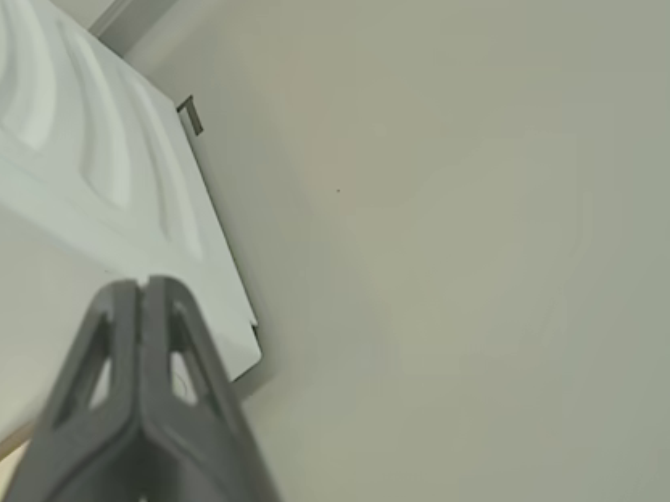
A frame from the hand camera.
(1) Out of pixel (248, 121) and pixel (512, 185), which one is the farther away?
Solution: Pixel (248, 121).
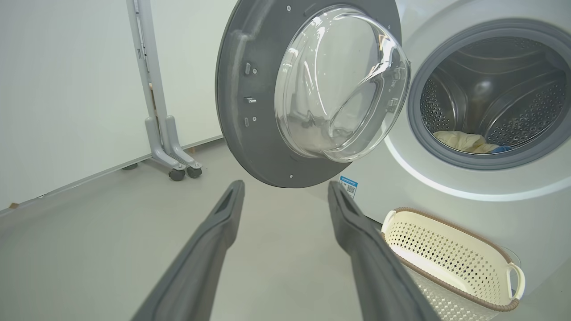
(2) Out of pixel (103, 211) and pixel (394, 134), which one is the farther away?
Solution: Pixel (103, 211).
